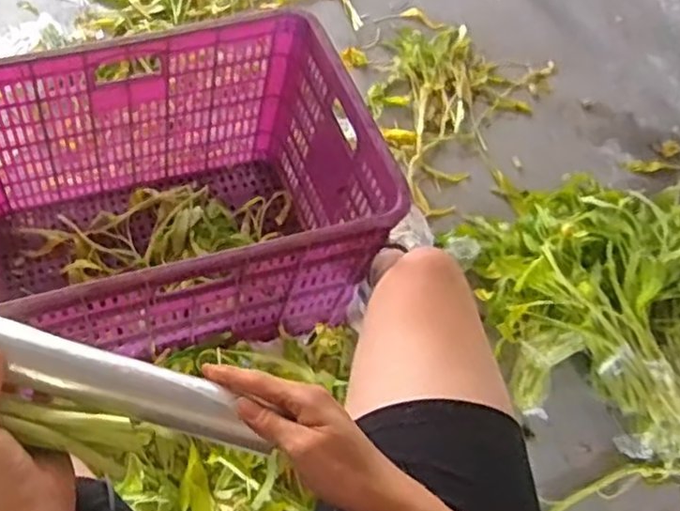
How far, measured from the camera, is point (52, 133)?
1050 mm

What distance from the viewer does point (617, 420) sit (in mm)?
1222

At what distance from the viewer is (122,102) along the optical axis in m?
1.062

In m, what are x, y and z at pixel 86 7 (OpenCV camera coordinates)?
(-0.611, -0.601, 1.485)

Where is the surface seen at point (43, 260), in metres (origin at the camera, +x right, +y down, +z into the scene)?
(-0.551, 0.009, 1.134)

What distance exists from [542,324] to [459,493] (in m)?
0.697

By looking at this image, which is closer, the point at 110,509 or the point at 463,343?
the point at 110,509

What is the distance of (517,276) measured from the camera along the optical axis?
48.72 inches

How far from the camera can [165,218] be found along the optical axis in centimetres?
122.3

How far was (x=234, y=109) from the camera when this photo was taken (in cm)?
121.6

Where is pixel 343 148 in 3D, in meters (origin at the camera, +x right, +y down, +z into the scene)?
(-0.004, -0.169, 1.067)

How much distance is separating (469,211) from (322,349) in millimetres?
445

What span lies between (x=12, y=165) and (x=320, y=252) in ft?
1.928

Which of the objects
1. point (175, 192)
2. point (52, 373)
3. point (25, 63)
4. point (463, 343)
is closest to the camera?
point (52, 373)

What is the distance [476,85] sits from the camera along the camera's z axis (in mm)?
1611

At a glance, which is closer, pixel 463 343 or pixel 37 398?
pixel 37 398

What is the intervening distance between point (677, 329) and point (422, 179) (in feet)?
1.613

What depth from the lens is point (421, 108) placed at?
150.8cm

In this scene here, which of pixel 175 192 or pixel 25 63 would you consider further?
pixel 175 192

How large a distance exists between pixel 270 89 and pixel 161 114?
0.659ft

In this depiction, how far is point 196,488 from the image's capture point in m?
0.900

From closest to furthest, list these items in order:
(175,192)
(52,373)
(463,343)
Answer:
(52,373) → (463,343) → (175,192)

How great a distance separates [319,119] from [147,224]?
38.3 centimetres
